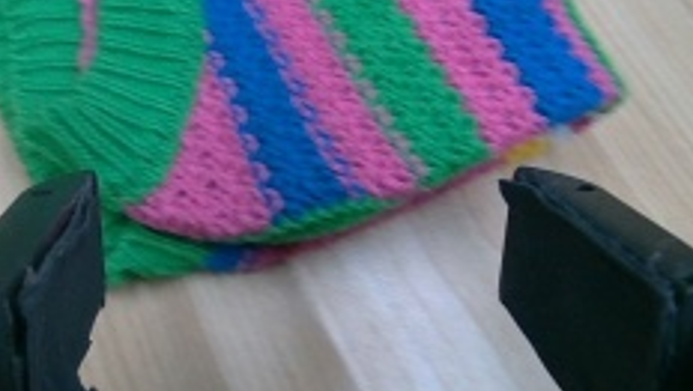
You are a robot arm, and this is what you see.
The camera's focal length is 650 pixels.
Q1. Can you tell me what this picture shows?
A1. It shows a knitted item with green, pink and blue stripes lying on a pale wood-look surface, with two dark gripper fingers in the foreground.

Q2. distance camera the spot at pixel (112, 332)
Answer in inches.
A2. roughly 4.9 in

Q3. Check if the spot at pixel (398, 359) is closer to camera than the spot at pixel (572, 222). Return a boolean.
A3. false

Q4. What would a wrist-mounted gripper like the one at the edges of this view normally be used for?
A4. It is normally used for grasping and moving objects.

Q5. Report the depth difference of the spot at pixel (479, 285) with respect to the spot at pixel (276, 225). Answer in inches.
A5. roughly 1.0 in

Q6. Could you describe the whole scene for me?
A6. A colourful knitted piece with pink, blue and green stripes and a ribbed green section lies across the upper part of the view. It rests on a light, wood-grained surface. Two black gripper fingers reach in from the left and right edges, with nothing held between them.

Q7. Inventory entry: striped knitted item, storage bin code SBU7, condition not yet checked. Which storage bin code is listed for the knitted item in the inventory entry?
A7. The listed storage bin code is SBU7.

